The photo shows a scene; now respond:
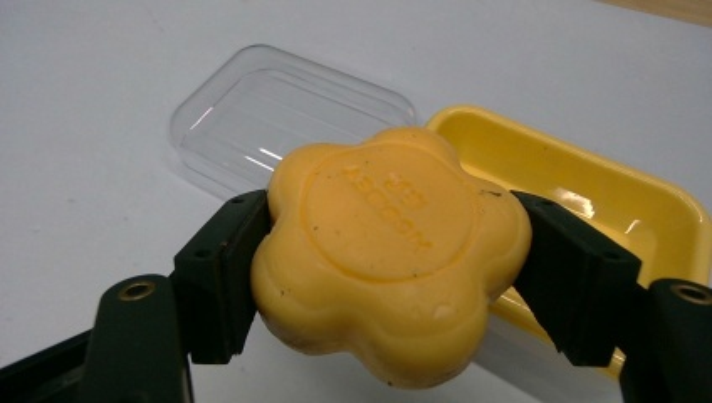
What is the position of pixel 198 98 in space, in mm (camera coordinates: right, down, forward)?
(-104, -68, 242)

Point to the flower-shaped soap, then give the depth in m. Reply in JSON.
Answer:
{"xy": [390, 252], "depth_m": 0.068}

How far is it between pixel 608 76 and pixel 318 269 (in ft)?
0.893

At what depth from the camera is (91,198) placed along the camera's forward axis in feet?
0.672

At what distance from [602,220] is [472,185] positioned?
14.2cm

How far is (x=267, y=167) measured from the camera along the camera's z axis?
213mm

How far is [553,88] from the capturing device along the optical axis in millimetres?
242

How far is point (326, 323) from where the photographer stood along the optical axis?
0.221ft

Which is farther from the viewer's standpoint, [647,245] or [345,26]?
[345,26]

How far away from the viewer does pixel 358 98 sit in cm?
23.9

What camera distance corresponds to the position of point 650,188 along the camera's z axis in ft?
0.533

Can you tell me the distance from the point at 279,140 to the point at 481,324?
182 mm

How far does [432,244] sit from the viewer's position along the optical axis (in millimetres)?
69

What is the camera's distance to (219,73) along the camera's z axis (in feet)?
0.831

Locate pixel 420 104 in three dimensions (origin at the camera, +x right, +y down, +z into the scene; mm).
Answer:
(42, -62, 236)

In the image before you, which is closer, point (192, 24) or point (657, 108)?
point (657, 108)

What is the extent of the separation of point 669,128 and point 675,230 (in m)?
0.102

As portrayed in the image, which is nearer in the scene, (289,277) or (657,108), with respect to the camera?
(289,277)
